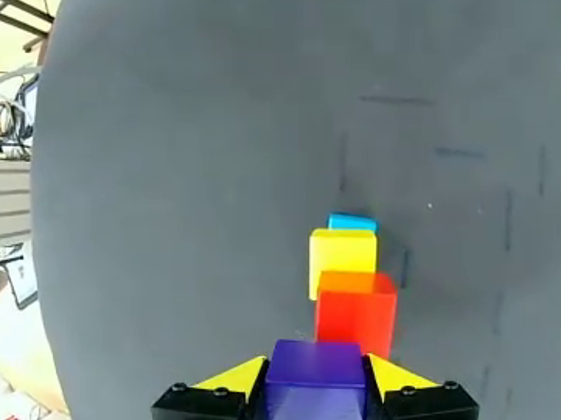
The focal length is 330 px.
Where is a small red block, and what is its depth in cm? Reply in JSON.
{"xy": [356, 302], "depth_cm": 11.8}
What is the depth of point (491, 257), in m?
0.230
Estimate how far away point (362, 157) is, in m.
0.225
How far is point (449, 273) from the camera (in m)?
0.234
